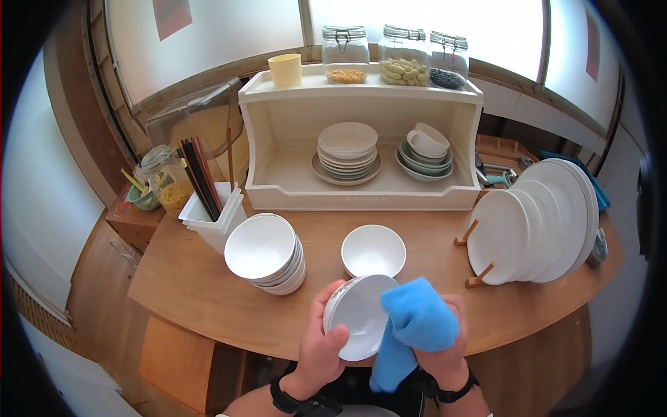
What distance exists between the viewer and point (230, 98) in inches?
19.28

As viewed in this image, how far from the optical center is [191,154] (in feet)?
1.138

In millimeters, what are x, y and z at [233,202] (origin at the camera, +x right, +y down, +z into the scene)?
(-165, -7, 351)

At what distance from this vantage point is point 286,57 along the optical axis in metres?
0.382

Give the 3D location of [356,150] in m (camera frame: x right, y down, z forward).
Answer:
(0.070, -0.135, 0.504)

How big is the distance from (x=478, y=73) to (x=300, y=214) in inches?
27.48

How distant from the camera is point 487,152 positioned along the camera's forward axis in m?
0.583

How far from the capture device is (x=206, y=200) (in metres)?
0.373

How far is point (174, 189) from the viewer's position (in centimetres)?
50.7

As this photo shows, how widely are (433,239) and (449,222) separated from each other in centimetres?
7.4

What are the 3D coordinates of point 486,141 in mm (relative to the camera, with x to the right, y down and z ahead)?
(571, -236, 589)

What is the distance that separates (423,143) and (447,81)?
16.8cm

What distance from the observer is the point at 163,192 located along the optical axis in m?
0.479

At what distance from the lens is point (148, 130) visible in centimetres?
44.1

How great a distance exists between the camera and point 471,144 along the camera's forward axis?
43.2 cm
